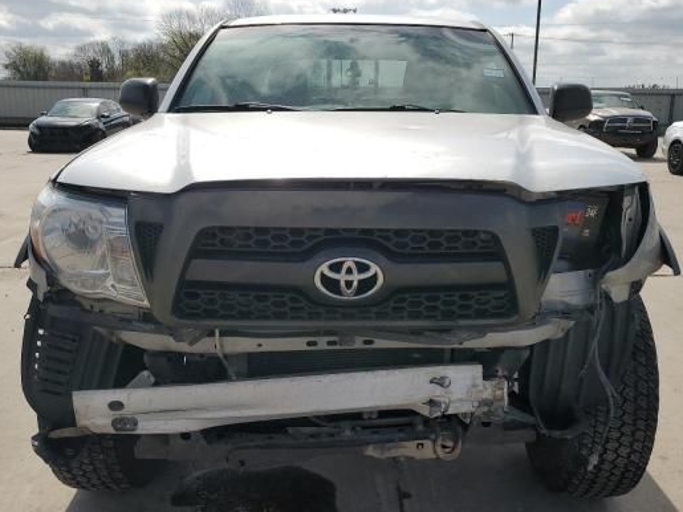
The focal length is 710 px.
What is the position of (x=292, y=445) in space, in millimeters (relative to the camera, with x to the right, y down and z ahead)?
(-153, 588, 2195)

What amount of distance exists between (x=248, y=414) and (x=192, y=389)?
0.18m

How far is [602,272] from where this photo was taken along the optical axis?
2113 mm

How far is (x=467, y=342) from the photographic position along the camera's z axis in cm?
204

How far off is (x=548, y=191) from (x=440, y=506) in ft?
4.75

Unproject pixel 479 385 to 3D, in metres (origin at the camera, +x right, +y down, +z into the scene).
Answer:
(0.41, 0.38, 2.08)

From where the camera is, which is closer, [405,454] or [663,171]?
[405,454]

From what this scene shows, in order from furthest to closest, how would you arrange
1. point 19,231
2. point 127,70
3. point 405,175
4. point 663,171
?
point 127,70 → point 663,171 → point 19,231 → point 405,175

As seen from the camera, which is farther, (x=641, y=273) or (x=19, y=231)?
(x=19, y=231)

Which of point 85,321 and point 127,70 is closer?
point 85,321

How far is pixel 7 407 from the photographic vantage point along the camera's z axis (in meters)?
3.63

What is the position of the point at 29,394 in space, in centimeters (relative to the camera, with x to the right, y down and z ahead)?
(-95, 42, 216)

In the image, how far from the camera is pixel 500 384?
6.89ft

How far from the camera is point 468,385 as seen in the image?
2070 mm

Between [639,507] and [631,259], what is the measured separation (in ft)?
4.07

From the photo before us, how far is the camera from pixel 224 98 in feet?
10.4

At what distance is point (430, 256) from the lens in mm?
1933

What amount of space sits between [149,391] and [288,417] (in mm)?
406

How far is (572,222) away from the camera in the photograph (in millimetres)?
2114

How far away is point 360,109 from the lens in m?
2.99

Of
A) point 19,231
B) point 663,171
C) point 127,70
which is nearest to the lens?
point 19,231

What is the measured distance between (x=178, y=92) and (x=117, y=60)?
56.7 m

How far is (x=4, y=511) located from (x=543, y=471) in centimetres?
217
